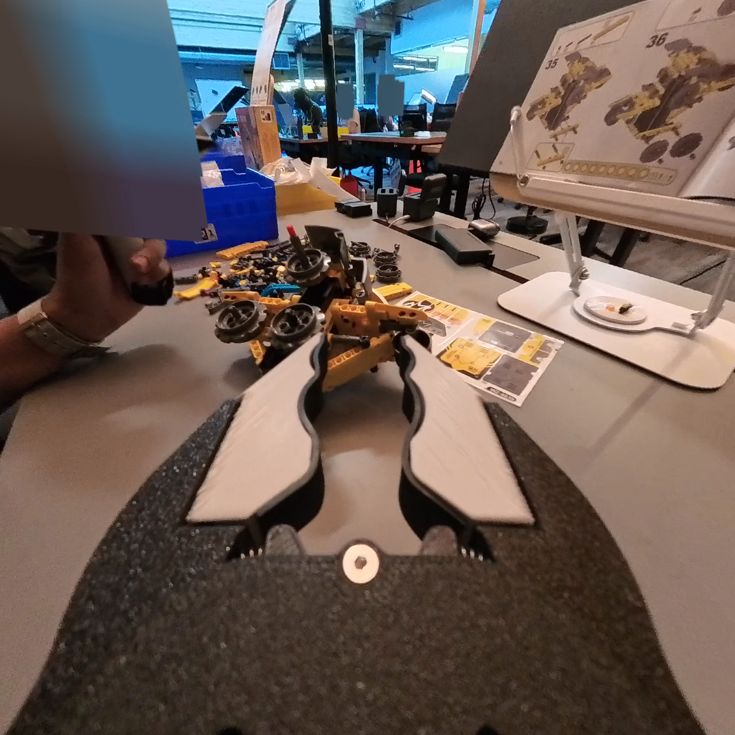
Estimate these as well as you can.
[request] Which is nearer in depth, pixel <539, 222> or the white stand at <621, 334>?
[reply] It looks like the white stand at <621, 334> is nearer.
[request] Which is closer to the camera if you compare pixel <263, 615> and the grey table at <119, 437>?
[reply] Pixel <263, 615>, I think.
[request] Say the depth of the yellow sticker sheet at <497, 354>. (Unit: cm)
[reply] 32.1 centimeters from the camera.
